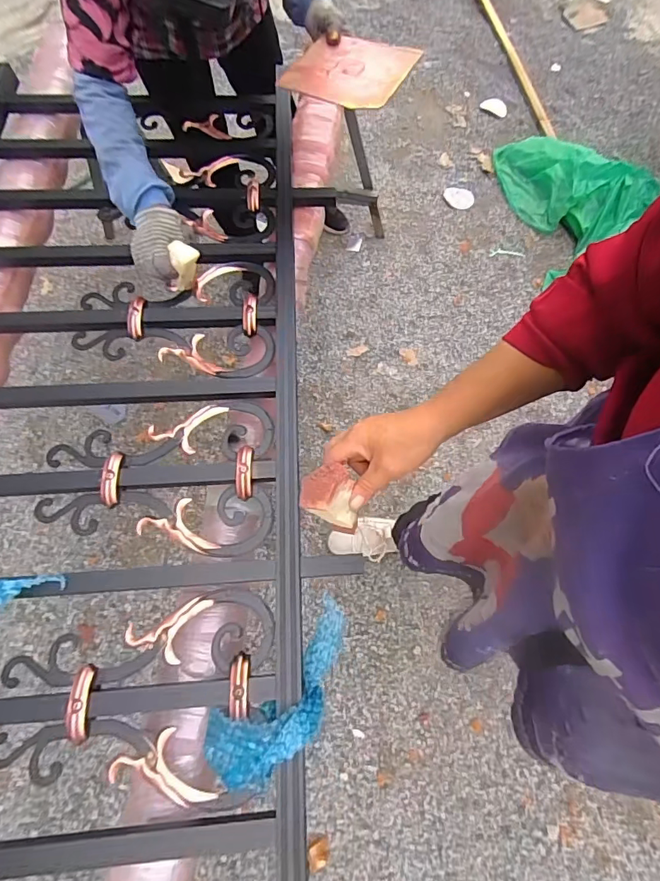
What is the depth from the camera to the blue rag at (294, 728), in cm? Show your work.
Edge pixels: (205, 761), (345, 624)
Actual size across the line of sight ≈ 23.0 cm
Size in the image = sqrt((345 - 205)^2 + (761 - 624)^2) = 196 px
Focal length ≈ 470 px
Distance from the camera = focal length * actual size / size in the image = 470 * 23.0 / 196 = 55.2 cm
